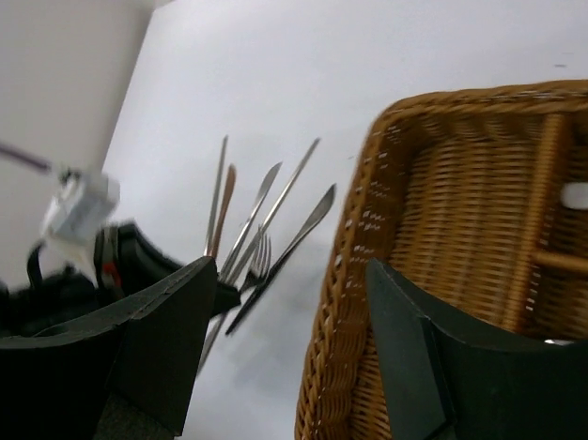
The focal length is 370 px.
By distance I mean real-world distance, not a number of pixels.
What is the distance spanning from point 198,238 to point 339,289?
11.29 inches

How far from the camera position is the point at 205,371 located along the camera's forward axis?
1.454ft

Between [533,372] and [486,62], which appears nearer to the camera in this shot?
[533,372]

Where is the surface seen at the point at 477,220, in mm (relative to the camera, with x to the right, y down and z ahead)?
(139, 1, 274)

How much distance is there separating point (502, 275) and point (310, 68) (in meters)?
0.320

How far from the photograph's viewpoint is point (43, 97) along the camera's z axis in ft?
2.395

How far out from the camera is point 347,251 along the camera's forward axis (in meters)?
0.281

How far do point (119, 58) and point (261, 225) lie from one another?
2.096 feet

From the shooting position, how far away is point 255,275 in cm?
42.4

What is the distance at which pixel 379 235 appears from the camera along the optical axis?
0.300 m

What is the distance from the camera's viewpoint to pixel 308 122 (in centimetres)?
42.5

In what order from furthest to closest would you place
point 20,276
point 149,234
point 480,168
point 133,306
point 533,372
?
point 20,276 → point 149,234 → point 480,168 → point 133,306 → point 533,372

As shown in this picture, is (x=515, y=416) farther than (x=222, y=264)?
No

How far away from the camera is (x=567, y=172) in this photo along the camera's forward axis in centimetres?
24.0

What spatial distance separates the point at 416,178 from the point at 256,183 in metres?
0.213

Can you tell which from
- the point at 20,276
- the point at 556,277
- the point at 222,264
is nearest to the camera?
the point at 556,277

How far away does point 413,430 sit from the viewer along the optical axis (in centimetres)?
8.3

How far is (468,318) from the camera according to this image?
0.084 m

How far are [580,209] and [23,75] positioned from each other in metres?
0.887

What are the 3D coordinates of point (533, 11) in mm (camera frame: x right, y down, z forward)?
(193, -169, 288)

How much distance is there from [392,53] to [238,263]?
288 millimetres

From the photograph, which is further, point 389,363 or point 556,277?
point 556,277

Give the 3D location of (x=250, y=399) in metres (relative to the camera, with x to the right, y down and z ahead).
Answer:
(-0.046, 0.189, 0.389)
